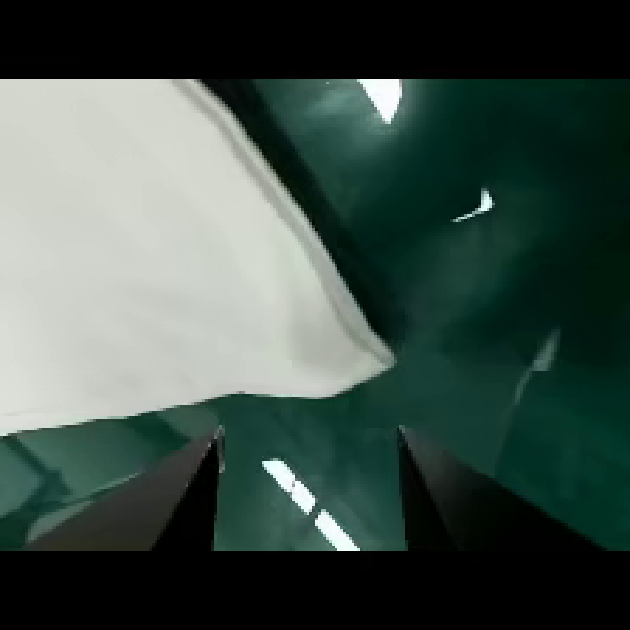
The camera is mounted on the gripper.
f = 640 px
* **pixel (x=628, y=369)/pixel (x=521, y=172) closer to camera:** Pixel (x=521, y=172)
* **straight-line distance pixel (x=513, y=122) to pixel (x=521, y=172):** 1.2 centimetres
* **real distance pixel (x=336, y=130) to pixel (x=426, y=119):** 2.3 centimetres
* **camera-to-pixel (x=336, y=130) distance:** 16.4 centimetres
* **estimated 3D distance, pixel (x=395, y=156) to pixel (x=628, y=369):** 8.8 centimetres
